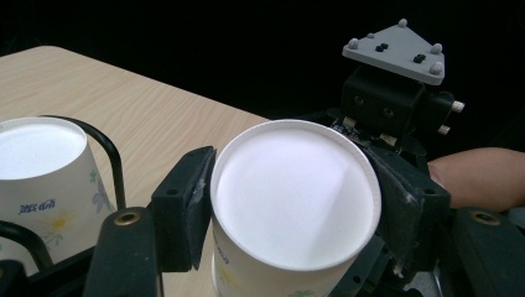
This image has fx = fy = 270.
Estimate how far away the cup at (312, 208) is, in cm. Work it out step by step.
True span ≈ 4.8 cm
Edge pixels: (213, 208), (380, 208)
Apparent span = 380 - 213 = 167 px
Depth = focal length · true span / apparent span = 270 · 4.8 / 167 = 7.8 cm
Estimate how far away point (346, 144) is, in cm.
8.8
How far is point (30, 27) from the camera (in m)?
1.102
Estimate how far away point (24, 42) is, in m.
1.144
